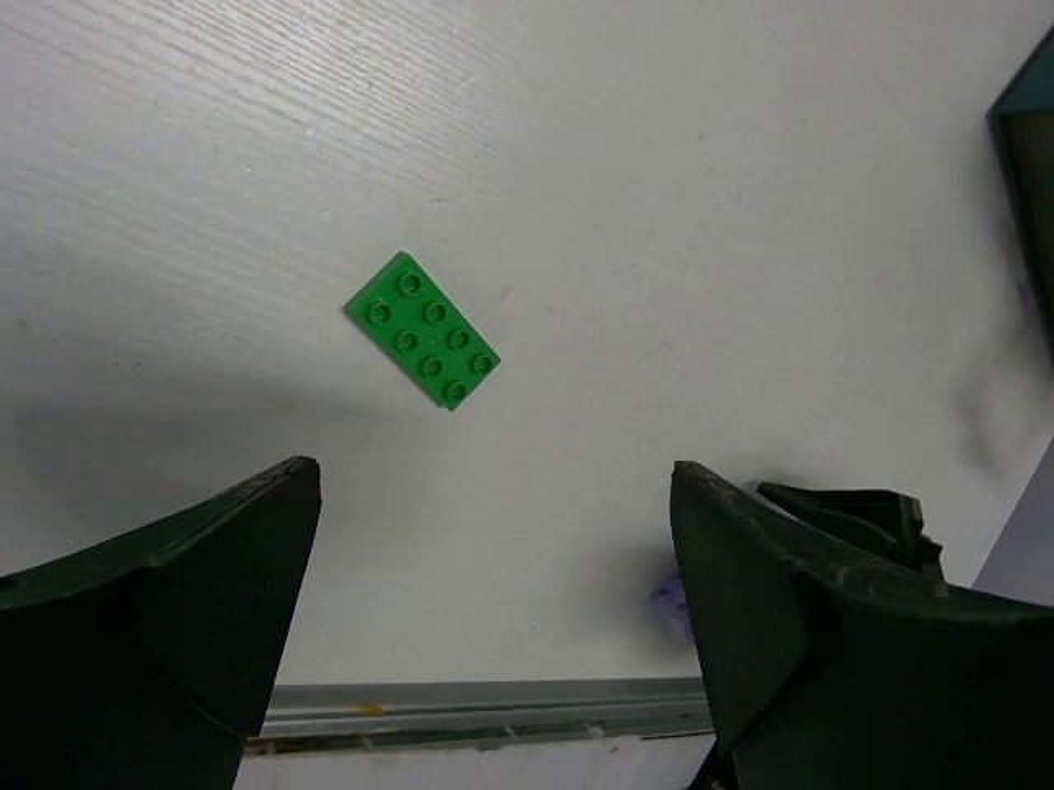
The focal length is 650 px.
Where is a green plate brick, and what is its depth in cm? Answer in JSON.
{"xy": [401, 308], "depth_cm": 25.1}
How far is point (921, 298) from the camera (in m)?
0.438
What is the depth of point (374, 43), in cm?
22.3
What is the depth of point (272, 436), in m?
0.253
